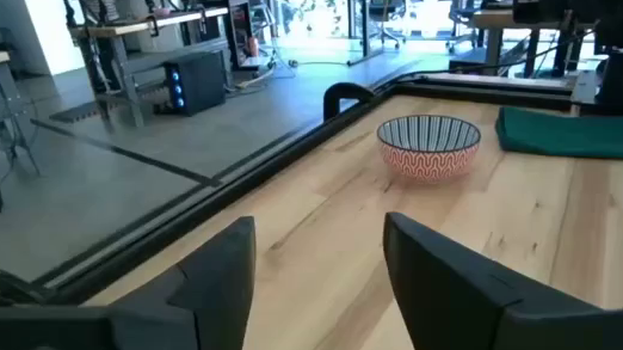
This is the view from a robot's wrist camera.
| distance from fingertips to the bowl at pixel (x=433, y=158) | 37 centimetres |
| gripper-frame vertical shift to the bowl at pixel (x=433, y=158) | down: 9 centimetres |
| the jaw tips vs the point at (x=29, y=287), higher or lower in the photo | higher |
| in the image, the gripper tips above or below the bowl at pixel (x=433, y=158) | below |
